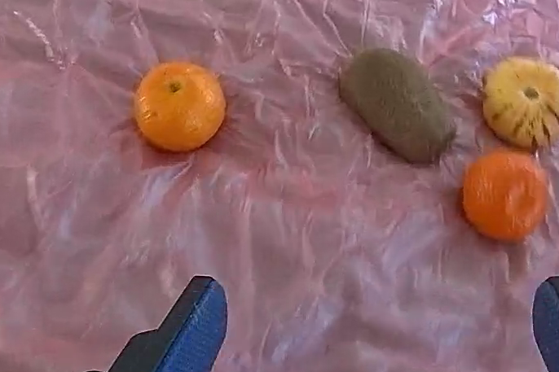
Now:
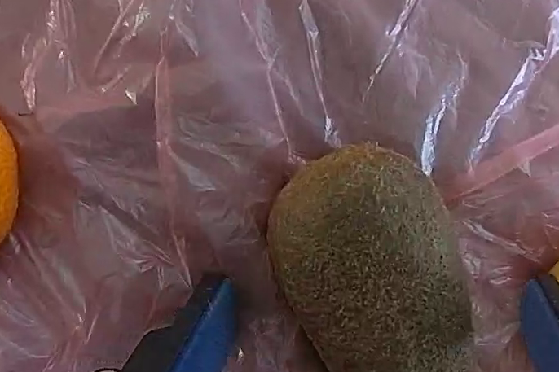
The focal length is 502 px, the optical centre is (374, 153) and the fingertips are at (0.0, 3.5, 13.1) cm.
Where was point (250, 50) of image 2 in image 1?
[309, 34]
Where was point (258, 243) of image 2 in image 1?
[339, 103]
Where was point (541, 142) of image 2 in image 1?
[449, 42]
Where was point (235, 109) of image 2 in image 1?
[311, 56]
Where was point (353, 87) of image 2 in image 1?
[355, 39]
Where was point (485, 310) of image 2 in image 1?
[457, 119]
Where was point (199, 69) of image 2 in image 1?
[291, 44]
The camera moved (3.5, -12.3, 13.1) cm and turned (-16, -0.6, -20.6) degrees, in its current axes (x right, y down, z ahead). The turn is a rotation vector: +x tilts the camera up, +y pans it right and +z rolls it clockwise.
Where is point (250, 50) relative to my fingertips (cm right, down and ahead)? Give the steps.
Match in image 1: (309, 34)
Lens distortion: small
Without the rotation = (309, 34) rotated by (16, 0.6, 20.6) degrees = (385, -143)
Parallax in y = -143 - 50 = -193 px
Pixels from centre = -143 - 153 = -296 px
Depth = (focal length · move down - pixels from centre · move ahead) / parallax = (502 · (-12.3) - (-296) · 13.1) / (-193) = (-6174.6 - (-3877.6)) / (-193) = -2297 / (-193) = 11.9 cm
Right of the camera = (x - centre x) · depth / focal length = (250 - 374) · 11.9 / 502 = -2.9 cm
Down from the camera = (y - centre y) · depth / focal length = (50 - 153) · 11.9 / 502 = -2.4 cm
From the fingertips = (right, down, depth) - fingertips = (-2.9, -2.4, 11.9) - (0.0, 3.5, 13.1) = (-2.9, -5.9, -1.2) cm
Is that point where the fingertips would close? no
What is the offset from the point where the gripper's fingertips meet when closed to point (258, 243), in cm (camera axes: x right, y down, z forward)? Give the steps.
Match in image 1: (339, 103)
Lens distortion: small
Without the rotation = (339, 103) rotated by (16, 0.6, 20.6) degrees = (389, -53)
Parallax in y = -53 - 243 = -296 px
Pixels from centre = -53 - 153 = -206 px
Depth = (focal length · move down - pixels from centre · move ahead) / parallax = (502 · (-12.3) - (-206) · 13.1) / (-296) = (-6174.6 - (-2698.6)) / (-296) = -3476 / (-296) = 11.7 cm
Right of the camera = (x - centre x) · depth / focal length = (258 - 374) · 11.7 / 502 = -2.7 cm
Down from the camera = (y - centre y) · depth / focal length = (243 - 153) · 11.7 / 502 = 2.1 cm
From the fingertips = (right, down, depth) - fingertips = (-2.7, 2.1, 11.7) - (0.0, 3.5, 13.1) = (-2.7, -1.4, -1.4) cm
Is that point where the fingertips would close? maybe
